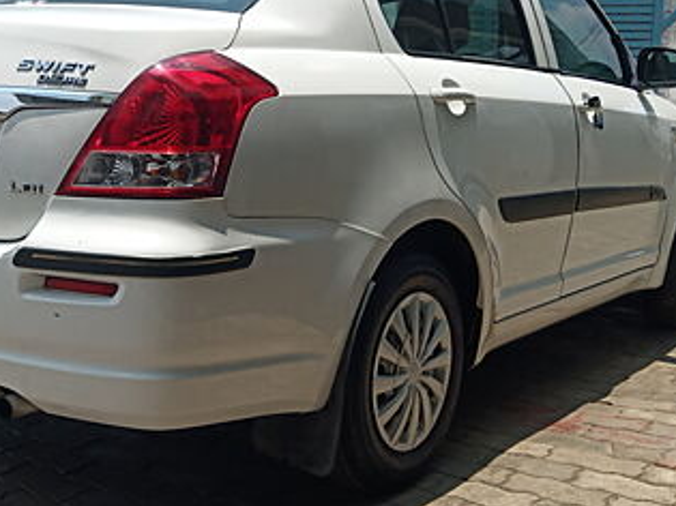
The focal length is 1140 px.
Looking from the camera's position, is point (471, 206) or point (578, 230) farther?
point (578, 230)

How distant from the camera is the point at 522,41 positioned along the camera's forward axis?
4.06 m

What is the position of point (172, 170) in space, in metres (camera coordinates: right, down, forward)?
(-0.38, -0.19, 2.58)

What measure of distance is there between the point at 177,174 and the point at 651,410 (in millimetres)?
2396

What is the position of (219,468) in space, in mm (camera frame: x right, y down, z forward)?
(-369, 671, 3561)

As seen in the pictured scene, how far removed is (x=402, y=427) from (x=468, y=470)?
398 mm

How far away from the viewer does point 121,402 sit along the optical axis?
2627 mm

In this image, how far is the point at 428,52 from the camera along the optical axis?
343 cm

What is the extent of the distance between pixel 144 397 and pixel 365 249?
0.72 meters

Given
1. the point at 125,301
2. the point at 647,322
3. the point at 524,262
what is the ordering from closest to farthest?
the point at 125,301 < the point at 524,262 < the point at 647,322

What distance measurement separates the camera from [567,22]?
4.48m

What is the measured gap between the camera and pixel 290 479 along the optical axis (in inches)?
137

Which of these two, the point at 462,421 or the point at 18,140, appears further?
the point at 462,421

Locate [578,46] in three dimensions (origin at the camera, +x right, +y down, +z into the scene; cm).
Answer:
(93, -81, 451)

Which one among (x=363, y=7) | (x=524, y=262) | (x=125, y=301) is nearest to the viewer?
(x=125, y=301)

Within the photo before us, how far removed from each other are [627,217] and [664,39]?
12106 millimetres

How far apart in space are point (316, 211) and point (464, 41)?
1110mm

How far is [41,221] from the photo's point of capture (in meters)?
2.64

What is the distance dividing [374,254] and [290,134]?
0.43m

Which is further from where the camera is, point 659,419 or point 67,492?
point 659,419

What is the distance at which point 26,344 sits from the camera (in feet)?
8.74

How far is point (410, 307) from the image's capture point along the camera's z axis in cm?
329

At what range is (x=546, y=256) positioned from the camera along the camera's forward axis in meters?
3.99
